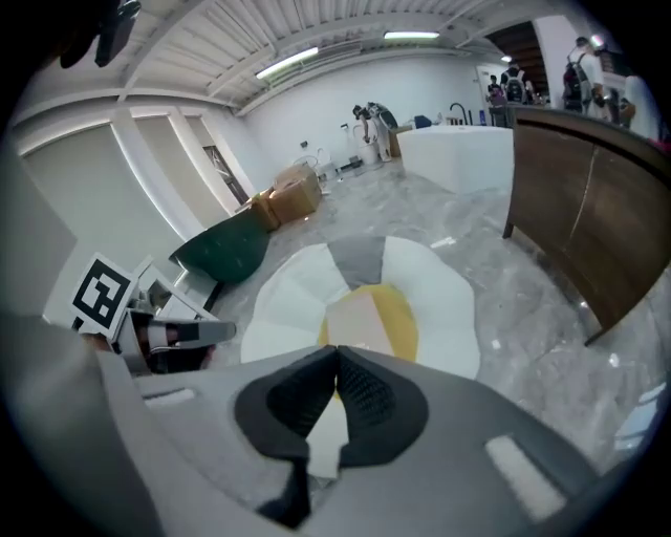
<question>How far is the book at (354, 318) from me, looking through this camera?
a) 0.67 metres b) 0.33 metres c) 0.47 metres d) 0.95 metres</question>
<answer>c) 0.47 metres</answer>
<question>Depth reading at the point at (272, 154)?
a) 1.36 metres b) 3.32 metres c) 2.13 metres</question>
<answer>b) 3.32 metres</answer>
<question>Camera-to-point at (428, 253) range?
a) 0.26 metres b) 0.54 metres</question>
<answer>b) 0.54 metres</answer>
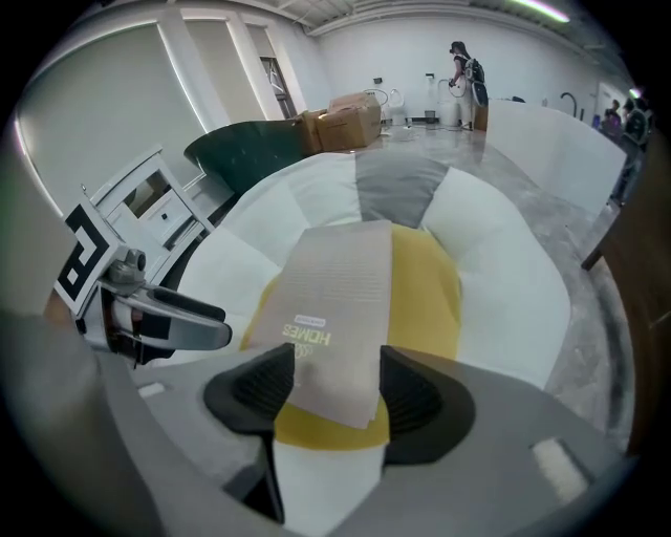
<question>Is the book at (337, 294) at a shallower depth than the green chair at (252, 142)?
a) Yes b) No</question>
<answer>a) Yes</answer>
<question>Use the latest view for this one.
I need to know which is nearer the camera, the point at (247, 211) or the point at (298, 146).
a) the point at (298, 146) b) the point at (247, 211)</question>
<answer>b) the point at (247, 211)</answer>
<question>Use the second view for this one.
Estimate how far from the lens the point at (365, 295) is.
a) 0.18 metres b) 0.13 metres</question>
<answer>a) 0.18 metres</answer>
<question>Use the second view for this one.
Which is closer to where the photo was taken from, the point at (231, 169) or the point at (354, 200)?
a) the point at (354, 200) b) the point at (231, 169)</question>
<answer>a) the point at (354, 200)</answer>
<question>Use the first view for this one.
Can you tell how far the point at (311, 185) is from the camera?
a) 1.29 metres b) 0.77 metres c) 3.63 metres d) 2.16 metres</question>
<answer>d) 2.16 metres</answer>
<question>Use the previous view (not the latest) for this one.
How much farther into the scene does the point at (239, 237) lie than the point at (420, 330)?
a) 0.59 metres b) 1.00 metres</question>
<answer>b) 1.00 metres</answer>
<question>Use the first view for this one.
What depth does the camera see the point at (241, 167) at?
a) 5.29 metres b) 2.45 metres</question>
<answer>b) 2.45 metres</answer>
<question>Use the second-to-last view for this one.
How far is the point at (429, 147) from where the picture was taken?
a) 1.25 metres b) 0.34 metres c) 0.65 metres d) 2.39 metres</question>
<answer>a) 1.25 metres</answer>
